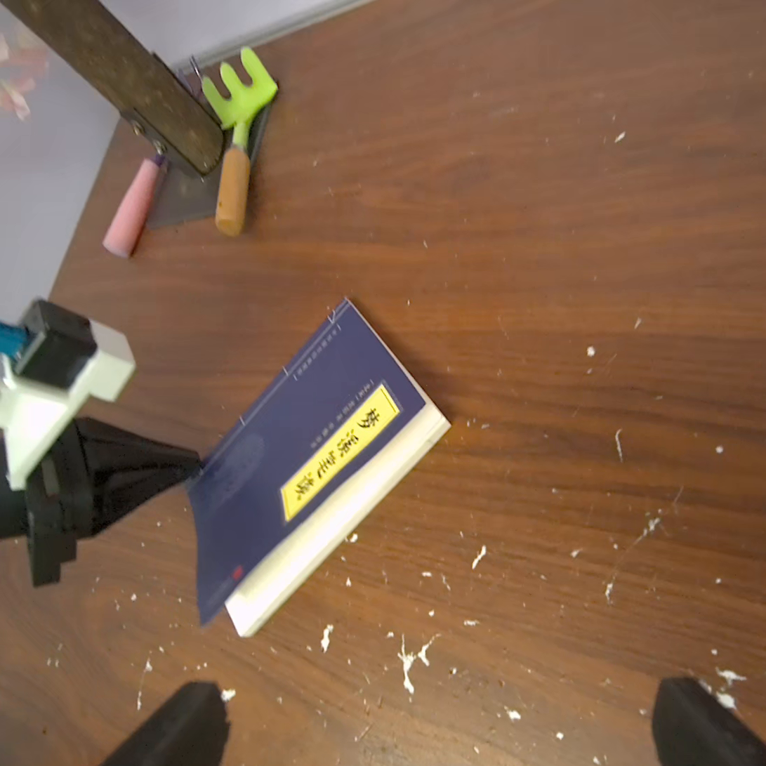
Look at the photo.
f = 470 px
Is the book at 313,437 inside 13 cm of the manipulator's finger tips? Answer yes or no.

no

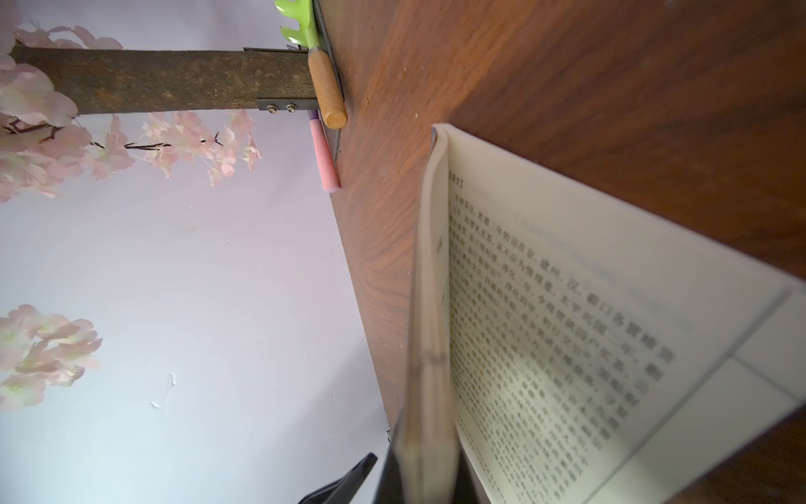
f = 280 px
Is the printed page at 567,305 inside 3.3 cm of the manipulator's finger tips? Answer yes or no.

no

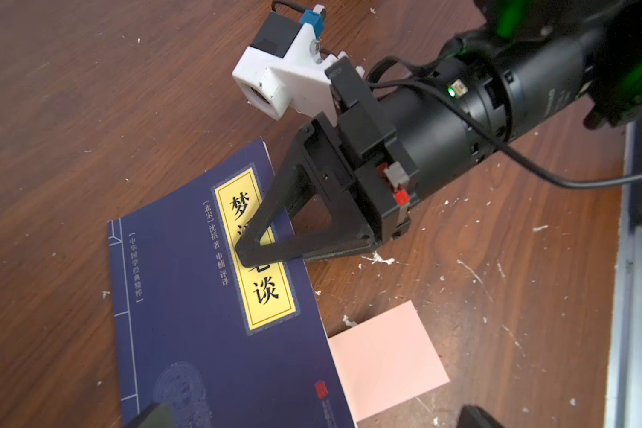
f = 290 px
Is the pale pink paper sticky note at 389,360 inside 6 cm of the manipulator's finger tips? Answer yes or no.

no

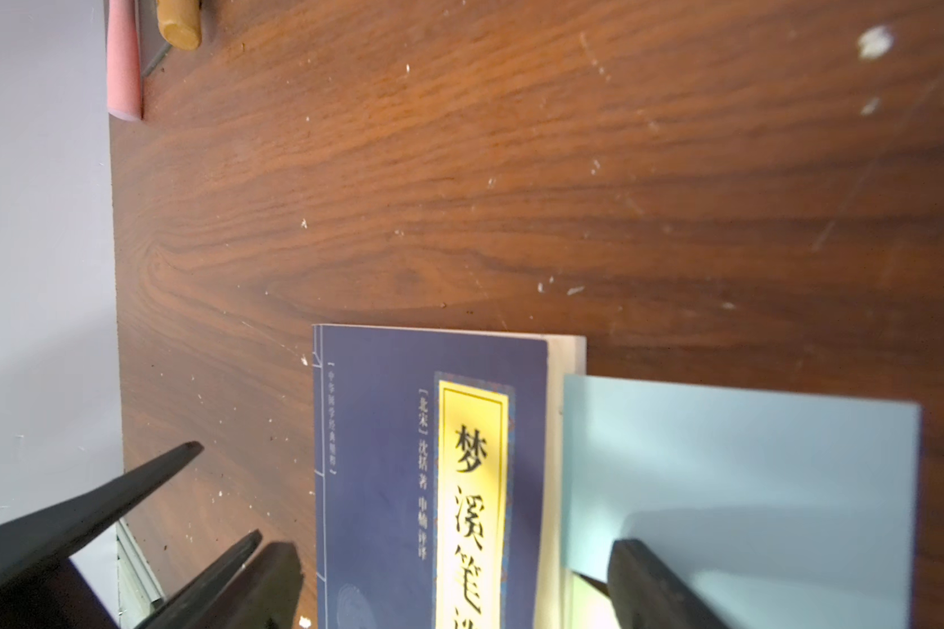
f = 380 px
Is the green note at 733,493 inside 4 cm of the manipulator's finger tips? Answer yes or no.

no

